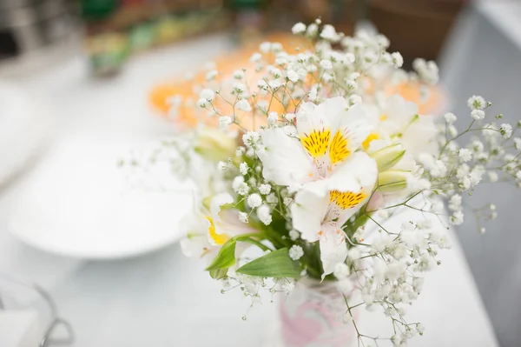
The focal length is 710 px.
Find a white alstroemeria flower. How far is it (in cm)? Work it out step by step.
Pixel: (322, 172)
Endpoints: (319, 104), (329, 273)
Apparent span = sqrt((329 - 319)^2 + (273 - 104)^2) = 169 px
Physical span ≈ 9.0 cm
Depth = focal length * physical span / apparent span = 710 * 9.0 / 169 = 37.8 cm
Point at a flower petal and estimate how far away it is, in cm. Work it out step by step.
Pixel: (284, 158)
Endpoints: (264, 130), (300, 181)
Apparent span = sqrt((300 - 264)^2 + (181 - 130)^2) = 62 px
Physical span ≈ 3.3 cm
Depth = focal length * physical span / apparent span = 710 * 3.3 / 62 = 37.8 cm
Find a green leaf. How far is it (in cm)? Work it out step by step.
Pixel: (273, 265)
Endpoints: (237, 270), (298, 264)
Apparent span = sqrt((298 - 237)^2 + (270 - 264)^2) = 61 px
Physical span ≈ 3.4 cm
Depth = focal length * physical span / apparent span = 710 * 3.4 / 61 = 39.6 cm
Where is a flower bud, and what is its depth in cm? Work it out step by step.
Pixel: (214, 144)
Endpoints: (195, 139), (234, 150)
Apparent span = sqrt((234 - 195)^2 + (150 - 139)^2) = 41 px
Physical span ≈ 2.6 cm
Depth = focal length * physical span / apparent span = 710 * 2.6 / 41 = 45.0 cm
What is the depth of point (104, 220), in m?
0.597
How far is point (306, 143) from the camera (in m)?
0.380
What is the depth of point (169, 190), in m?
0.620
